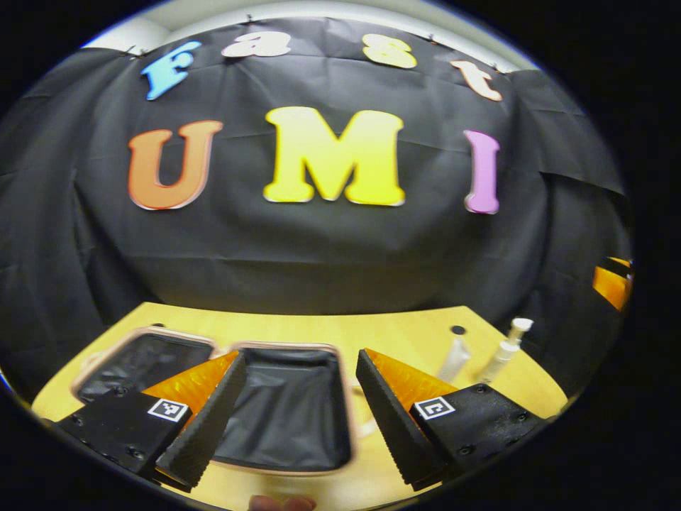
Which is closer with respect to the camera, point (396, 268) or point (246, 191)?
point (246, 191)

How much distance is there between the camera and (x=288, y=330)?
532mm

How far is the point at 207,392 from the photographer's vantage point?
0.251 ft

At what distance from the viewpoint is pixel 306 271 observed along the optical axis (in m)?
0.582

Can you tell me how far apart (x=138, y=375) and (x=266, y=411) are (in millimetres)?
238

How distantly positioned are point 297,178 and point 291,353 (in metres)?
0.448

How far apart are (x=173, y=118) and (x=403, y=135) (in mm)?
679

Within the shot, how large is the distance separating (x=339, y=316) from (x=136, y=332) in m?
0.531

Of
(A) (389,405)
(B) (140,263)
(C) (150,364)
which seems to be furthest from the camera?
(B) (140,263)

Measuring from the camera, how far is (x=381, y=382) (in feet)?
0.325

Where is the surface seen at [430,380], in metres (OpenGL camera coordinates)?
(0.050, -0.071, -0.095)

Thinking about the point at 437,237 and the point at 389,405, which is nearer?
the point at 389,405

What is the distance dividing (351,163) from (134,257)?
2.351ft

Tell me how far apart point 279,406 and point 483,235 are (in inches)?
29.39

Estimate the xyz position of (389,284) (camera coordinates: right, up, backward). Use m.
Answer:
(0.140, -0.092, -0.634)

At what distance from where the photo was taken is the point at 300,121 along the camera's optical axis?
48.4 centimetres

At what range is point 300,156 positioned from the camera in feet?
1.668

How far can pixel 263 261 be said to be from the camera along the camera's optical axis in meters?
0.559

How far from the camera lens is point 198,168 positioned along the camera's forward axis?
18.71 inches

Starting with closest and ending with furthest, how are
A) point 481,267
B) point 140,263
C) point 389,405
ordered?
point 389,405 < point 140,263 < point 481,267

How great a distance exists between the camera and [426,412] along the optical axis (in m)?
0.061

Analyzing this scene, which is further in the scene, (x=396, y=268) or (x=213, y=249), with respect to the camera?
(x=396, y=268)

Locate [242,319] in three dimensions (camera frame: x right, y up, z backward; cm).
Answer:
(-25.9, -19.9, -55.1)
